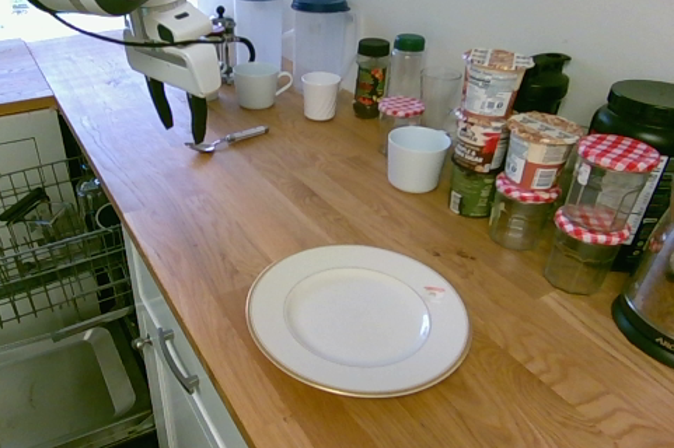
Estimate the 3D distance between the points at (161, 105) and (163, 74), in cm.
8.1
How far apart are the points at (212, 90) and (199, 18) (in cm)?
9.8
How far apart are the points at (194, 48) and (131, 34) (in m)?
0.15
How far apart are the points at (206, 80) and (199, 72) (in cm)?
1.7
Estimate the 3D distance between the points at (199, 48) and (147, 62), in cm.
13.0
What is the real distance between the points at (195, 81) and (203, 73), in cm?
1.9
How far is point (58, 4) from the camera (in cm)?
68.8
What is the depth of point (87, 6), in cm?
65.9
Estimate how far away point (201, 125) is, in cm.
84.7
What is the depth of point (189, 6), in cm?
76.7
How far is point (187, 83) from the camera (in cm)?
78.3
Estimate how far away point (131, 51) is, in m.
0.86
